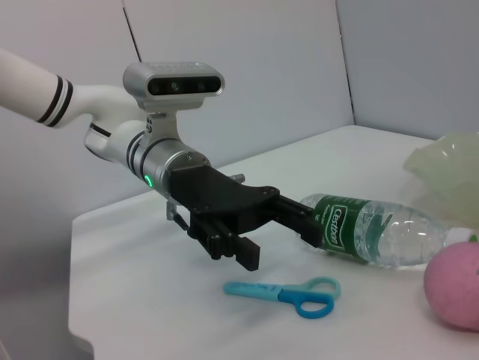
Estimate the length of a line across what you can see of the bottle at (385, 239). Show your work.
Actual size ~ 5.9 cm
Endpoints: (382, 264), (391, 203)
Size in pixels = sqrt((391 - 382)**2 + (264 - 203)**2) = 62 px
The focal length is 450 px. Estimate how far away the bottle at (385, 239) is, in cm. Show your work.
Depth = focal length * actual size / size in pixels = 450 * 5.9 / 62 = 42.8 cm
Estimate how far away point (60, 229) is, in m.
0.855
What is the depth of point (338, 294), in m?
0.418
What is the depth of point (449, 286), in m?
0.326
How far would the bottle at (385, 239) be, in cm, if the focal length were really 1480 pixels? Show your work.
Depth = focal length * actual size / size in pixels = 1480 * 5.9 / 62 = 140.8 cm
